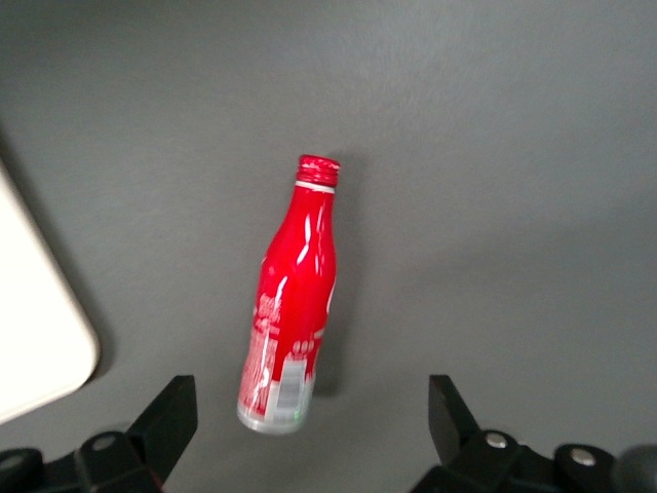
Estimate depth: the surface at (152, 243). Use metres. Number only.
=> 0.287
Could you estimate how far the surface at (200, 205) is from the camera? Use metres. Number only.
=> 0.282
distance from camera to the bottle @ (293, 308)? Use metres. Number only.
=> 0.232
Now find how far the bottle @ (293, 308) is from the surface at (603, 40). Use metres. Number only.
=> 0.268
How long would a straight line from the surface at (248, 204) to the surface at (191, 58) be? Use metres. Number only.
=> 0.107
Distance from the surface at (152, 243) to the surface at (200, 205)? Use metres. Number only.
=> 0.046
